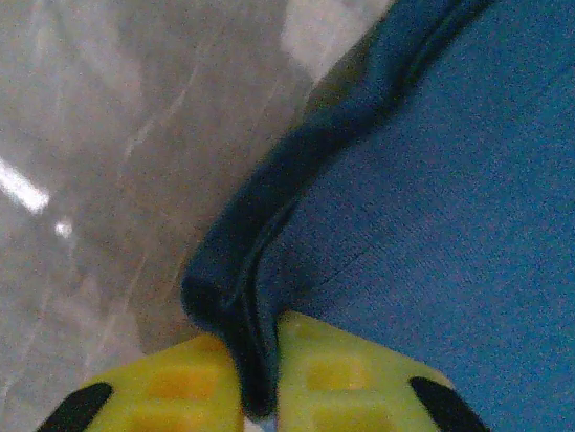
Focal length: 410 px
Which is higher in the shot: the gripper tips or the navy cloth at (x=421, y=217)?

The navy cloth at (x=421, y=217) is higher in the shot.

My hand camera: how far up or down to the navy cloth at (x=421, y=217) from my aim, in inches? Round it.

Moving 1in up aligns it.

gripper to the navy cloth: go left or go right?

The navy cloth? right.

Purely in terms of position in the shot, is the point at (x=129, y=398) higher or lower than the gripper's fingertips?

In the shot, the point at (x=129, y=398) appears lower than the gripper's fingertips.

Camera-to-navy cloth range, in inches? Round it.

Approximately 3in.

